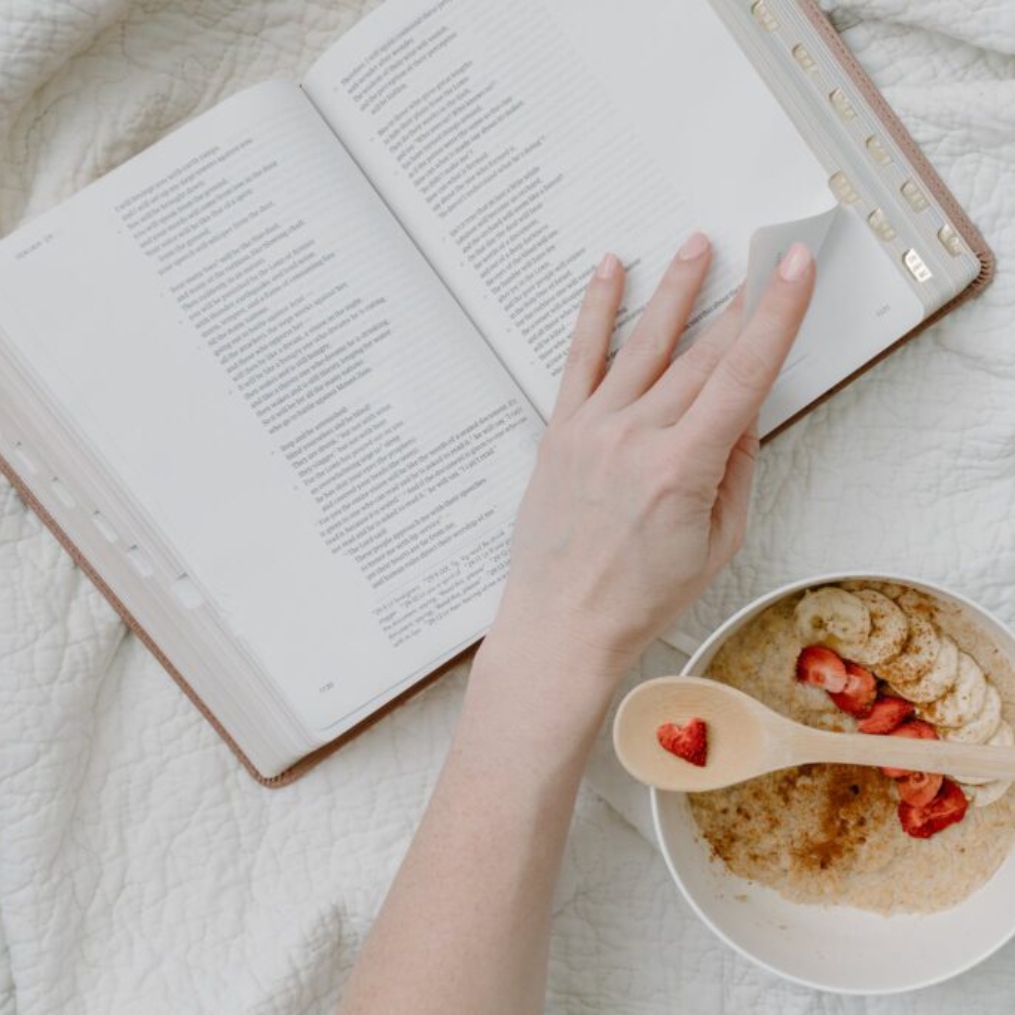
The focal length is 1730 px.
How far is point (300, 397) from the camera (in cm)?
62.8
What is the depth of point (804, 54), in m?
0.630
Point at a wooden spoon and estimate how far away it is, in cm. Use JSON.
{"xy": [797, 746], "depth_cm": 60.1}
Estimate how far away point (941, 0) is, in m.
0.641
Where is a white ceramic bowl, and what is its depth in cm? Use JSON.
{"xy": [856, 931], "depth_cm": 64.5}
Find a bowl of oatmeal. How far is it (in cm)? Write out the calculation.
Pixel: (862, 824)
Endpoints: (837, 991), (911, 580)
Apparent span = √((911 - 837)² + (991 - 580)²) = 418 px
True span ≈ 15.4 cm
Depth = focal length × true span / apparent span = 1730 × 15.4 / 418 = 63.7 cm
